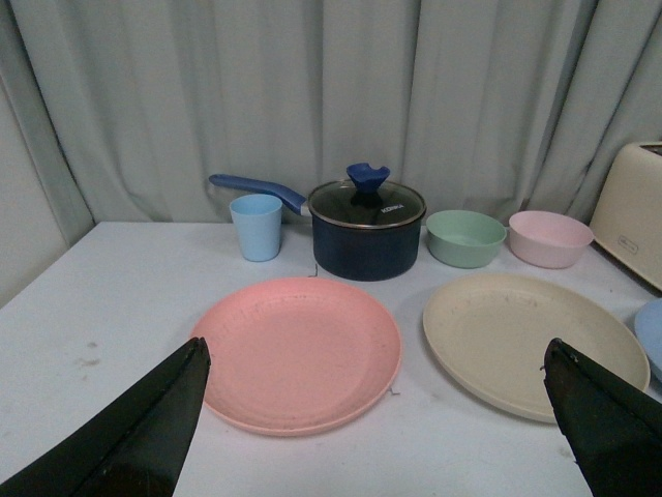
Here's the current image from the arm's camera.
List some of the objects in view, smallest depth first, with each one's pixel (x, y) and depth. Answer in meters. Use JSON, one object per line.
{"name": "pink plate", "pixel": [291, 356], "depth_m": 0.450}
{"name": "beige plate", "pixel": [492, 333], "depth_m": 0.477}
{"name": "blue bowl", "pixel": [648, 325], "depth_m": 0.484}
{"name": "dark blue saucepan", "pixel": [352, 236], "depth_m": 0.540}
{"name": "light blue cup", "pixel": [257, 218], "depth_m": 0.578}
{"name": "cream toaster", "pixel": [626, 222], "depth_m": 0.597}
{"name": "gray curtain", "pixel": [497, 109], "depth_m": 0.601}
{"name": "pink bowl", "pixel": [541, 239], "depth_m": 0.672}
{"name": "green bowl", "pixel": [456, 238], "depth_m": 0.679}

